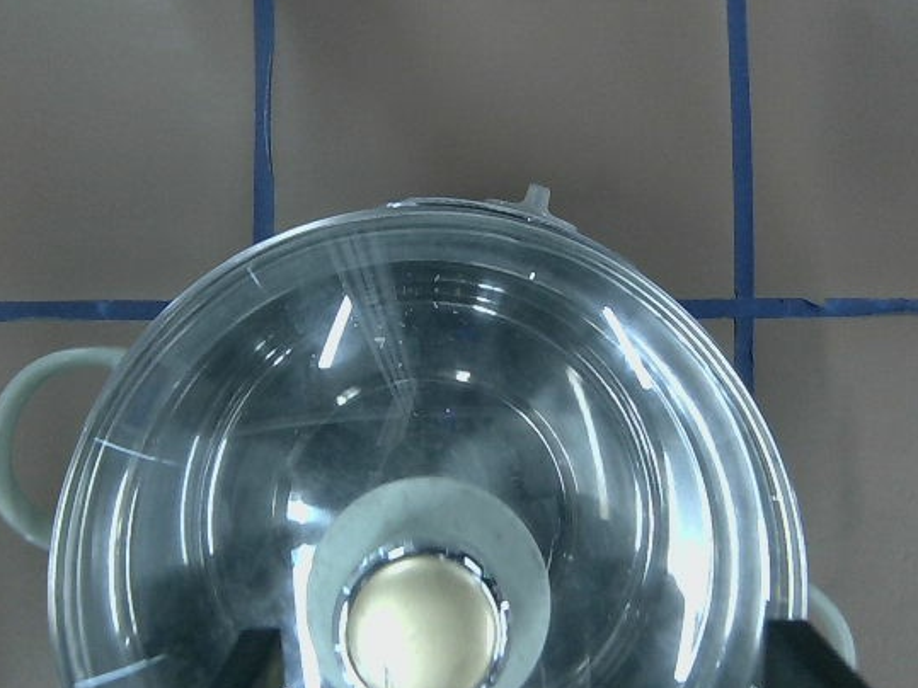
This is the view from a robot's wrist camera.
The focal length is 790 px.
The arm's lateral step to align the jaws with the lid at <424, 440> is 0.028m to the left.
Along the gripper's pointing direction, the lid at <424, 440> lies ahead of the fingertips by 0.193m.
